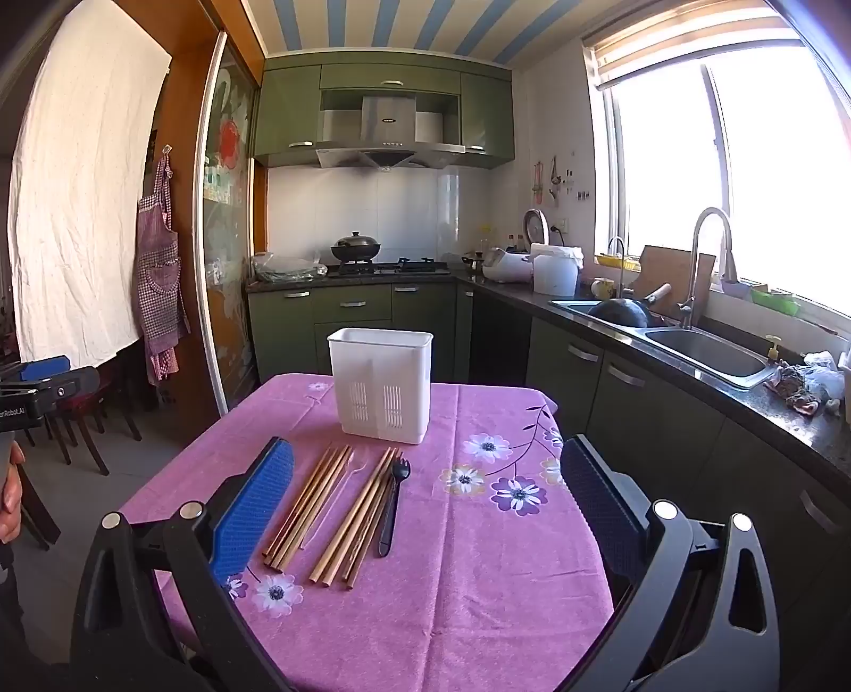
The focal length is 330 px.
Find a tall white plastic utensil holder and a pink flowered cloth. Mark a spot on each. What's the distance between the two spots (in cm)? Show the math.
Tall white plastic utensil holder: at (382, 368), depth ≈ 44.4 cm
Pink flowered cloth: at (489, 592), depth ≈ 24.2 cm
Offset across the image ≈ 23.3 cm
Depth offset = 44.4 − 24.2 = 20.2 cm
Total distance = √(offset across the image² + depth offset²) = √(23.3² + 20.2²) = 30.8 cm
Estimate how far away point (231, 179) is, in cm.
139.0
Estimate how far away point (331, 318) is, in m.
1.89
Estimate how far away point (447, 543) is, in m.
0.30
